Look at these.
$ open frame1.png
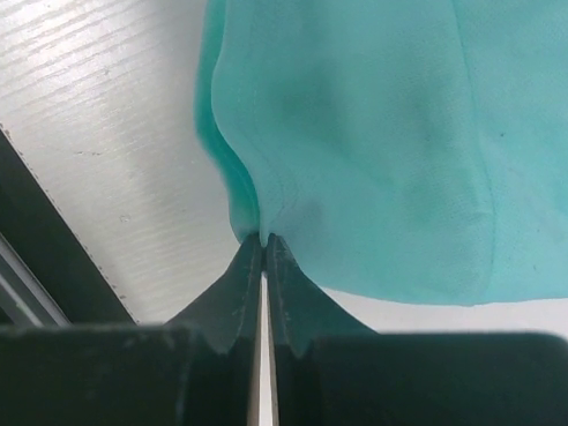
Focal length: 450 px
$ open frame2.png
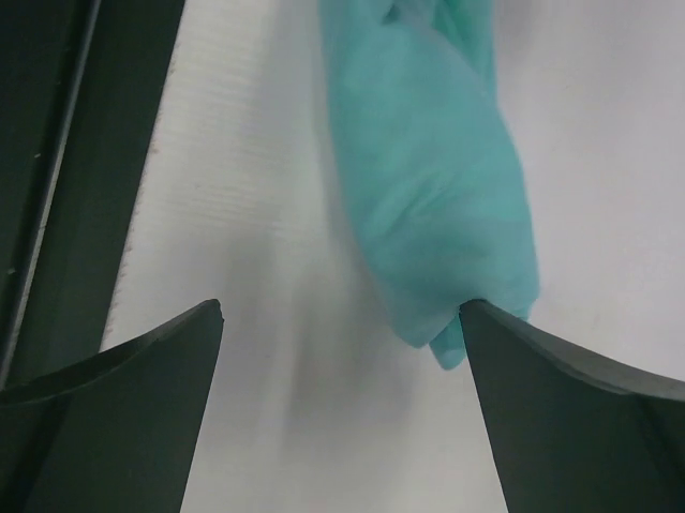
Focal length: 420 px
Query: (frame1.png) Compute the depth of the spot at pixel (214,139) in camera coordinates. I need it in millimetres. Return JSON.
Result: {"result_mm": 173}
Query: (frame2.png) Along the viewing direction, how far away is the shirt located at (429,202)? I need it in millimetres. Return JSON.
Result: {"result_mm": 162}
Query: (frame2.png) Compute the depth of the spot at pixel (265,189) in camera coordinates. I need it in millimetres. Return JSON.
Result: {"result_mm": 198}
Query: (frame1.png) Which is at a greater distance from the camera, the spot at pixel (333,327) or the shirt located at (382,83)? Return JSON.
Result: {"result": "shirt located at (382,83)"}
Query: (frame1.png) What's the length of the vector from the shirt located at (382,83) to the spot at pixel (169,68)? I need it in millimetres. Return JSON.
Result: {"result_mm": 80}
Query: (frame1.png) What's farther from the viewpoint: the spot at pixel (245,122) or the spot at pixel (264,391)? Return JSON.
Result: {"result": "spot at pixel (245,122)"}
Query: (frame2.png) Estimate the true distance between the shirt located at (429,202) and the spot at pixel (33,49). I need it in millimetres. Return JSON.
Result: {"result_mm": 171}
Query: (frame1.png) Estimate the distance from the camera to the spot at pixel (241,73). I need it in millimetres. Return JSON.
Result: {"result_mm": 159}
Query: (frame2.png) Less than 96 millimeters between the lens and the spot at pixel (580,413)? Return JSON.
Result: {"result": true}
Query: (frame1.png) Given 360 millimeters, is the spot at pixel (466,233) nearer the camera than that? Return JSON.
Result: {"result": true}
